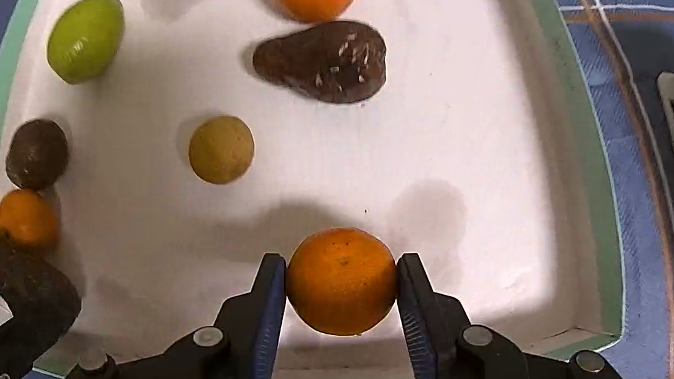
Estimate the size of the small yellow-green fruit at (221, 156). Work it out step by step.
True span ~ 2.7 cm
Endpoints: (221, 115), (221, 184)
Span in the image = 184 - 115 = 69 px
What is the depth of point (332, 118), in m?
0.16
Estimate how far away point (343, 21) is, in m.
0.14
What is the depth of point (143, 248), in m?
0.15
